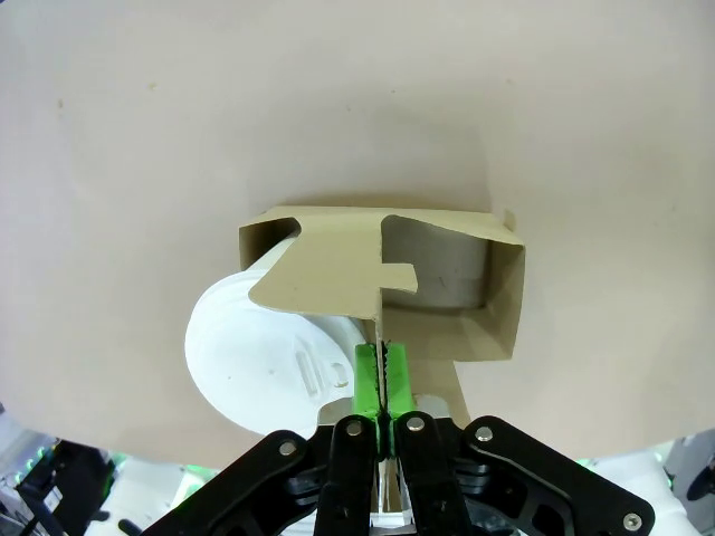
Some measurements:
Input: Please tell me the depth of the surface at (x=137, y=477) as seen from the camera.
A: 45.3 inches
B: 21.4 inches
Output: B
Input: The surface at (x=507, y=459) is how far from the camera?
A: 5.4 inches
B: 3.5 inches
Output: B
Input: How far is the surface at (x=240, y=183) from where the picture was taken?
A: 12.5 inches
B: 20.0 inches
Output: A
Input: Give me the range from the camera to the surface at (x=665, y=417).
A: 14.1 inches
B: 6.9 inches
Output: A
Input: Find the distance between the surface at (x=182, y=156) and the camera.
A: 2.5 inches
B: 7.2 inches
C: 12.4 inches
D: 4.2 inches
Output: C
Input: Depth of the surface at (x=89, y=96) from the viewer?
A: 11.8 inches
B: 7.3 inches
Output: A
